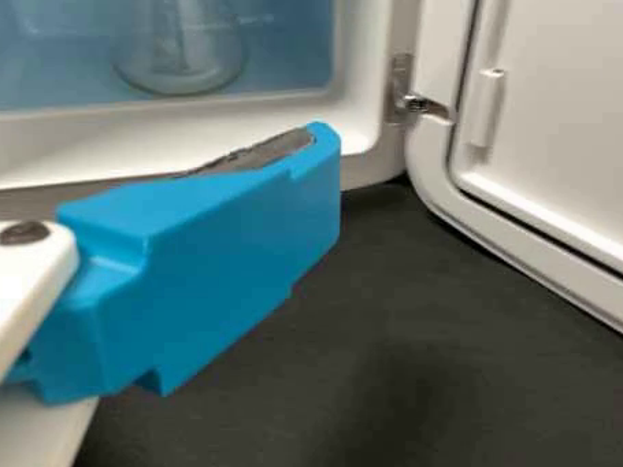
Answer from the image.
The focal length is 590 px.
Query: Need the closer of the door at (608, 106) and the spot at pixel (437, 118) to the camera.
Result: The door at (608, 106)
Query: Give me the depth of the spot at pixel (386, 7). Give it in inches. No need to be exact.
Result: 11 inches
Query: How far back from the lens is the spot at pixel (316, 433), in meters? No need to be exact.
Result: 0.21 meters
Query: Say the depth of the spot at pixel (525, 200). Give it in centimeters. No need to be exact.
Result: 27 centimeters
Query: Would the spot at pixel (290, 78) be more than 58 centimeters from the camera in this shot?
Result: No
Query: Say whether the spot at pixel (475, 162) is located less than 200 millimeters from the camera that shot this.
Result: No
